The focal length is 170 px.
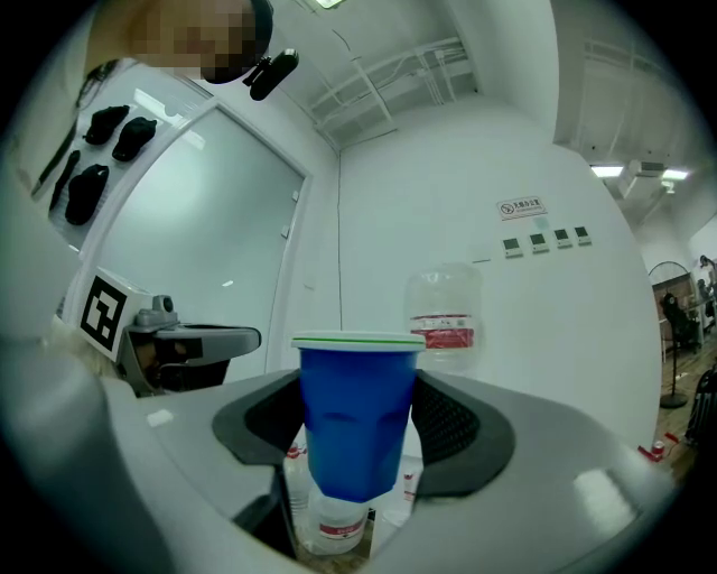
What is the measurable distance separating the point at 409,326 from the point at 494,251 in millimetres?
560

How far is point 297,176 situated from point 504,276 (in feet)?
5.159

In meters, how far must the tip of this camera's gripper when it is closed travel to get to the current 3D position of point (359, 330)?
0.834

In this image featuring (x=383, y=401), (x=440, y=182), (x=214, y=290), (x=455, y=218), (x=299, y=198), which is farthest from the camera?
(x=299, y=198)

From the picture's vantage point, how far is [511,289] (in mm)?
584

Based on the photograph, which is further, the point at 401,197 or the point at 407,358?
the point at 401,197

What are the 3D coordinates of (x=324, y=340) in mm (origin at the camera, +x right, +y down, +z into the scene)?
(-16, 26, 76)

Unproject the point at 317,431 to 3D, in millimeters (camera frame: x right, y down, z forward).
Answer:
(-23, 81, 76)

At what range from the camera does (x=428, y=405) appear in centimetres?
7.7

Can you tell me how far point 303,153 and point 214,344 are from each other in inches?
68.72

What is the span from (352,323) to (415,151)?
140.1 cm

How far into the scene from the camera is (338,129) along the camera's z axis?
5.580ft

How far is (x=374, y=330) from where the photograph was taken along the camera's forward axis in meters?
0.870

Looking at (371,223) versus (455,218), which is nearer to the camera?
(455,218)

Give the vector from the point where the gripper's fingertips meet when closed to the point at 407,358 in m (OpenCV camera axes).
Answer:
(0.033, -0.015, -0.023)

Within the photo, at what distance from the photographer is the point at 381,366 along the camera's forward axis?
0.244ft

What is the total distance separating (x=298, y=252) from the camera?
3.670 ft

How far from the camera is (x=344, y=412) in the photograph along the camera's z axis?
0.071 m

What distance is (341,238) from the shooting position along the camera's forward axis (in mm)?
1217

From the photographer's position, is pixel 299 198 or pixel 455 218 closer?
pixel 455 218

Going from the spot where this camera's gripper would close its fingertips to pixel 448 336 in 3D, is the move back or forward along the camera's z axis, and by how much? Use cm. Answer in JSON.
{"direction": "forward", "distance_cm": 35.5}

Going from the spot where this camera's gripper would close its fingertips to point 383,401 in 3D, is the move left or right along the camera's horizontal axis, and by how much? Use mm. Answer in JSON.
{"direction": "right", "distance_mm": 19}

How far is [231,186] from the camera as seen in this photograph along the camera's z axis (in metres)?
0.796

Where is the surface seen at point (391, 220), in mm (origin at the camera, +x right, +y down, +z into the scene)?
(211, -415, 1034)

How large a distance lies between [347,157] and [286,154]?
77.7 cm

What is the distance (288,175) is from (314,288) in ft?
3.057

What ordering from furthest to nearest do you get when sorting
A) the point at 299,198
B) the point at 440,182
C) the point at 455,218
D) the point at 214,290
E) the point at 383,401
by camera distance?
the point at 299,198
the point at 440,182
the point at 455,218
the point at 214,290
the point at 383,401
